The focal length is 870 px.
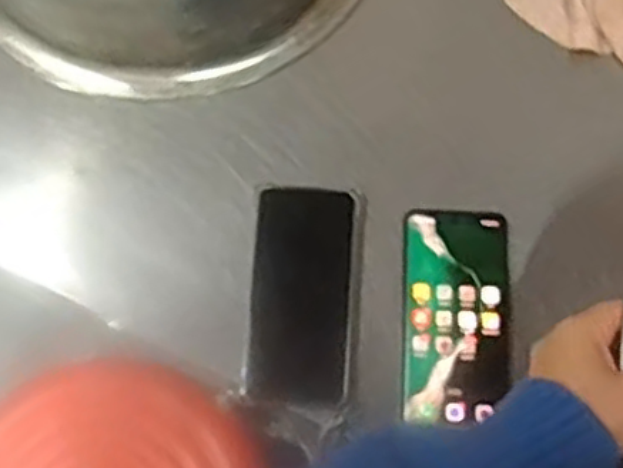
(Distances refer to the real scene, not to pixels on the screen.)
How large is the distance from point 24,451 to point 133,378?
4.74 inches

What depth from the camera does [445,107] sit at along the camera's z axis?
672 mm

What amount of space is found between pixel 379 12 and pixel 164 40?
171 millimetres

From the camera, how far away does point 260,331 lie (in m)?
0.622

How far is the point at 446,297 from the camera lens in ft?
2.049

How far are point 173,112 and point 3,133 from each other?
0.442 ft

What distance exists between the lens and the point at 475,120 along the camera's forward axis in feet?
2.192

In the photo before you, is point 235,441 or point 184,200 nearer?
point 184,200

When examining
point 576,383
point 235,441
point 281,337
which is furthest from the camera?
point 235,441

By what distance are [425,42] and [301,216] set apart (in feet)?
0.564

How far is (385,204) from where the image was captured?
25.61 inches

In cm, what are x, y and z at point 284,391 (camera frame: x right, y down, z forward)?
(-1.9, 11.0, 60.9)

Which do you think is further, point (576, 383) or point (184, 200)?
point (184, 200)

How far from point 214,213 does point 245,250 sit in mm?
37

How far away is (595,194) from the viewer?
2.171ft

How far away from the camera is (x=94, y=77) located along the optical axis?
67.7cm

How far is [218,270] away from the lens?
64.7 cm

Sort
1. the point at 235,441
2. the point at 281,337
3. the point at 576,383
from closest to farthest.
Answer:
the point at 576,383, the point at 281,337, the point at 235,441

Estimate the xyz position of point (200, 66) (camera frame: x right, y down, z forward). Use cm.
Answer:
(-8.7, -13.1, 67.8)

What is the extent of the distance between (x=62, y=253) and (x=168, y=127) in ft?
0.408

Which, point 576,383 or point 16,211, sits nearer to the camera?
point 576,383

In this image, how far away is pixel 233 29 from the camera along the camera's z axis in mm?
664

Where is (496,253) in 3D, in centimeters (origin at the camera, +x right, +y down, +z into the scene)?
(13.4, 1.4, 63.5)
